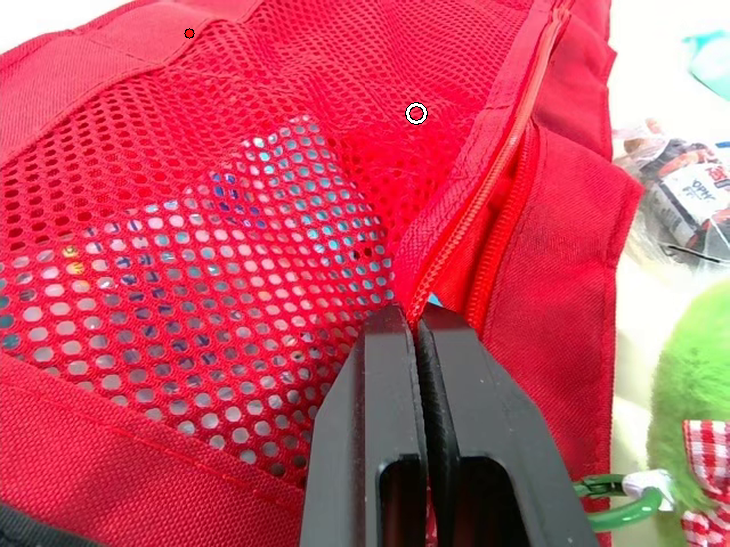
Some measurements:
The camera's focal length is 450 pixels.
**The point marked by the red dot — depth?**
14.5 centimetres

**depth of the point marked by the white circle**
13.9 centimetres

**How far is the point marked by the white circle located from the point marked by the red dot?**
7.9 centimetres

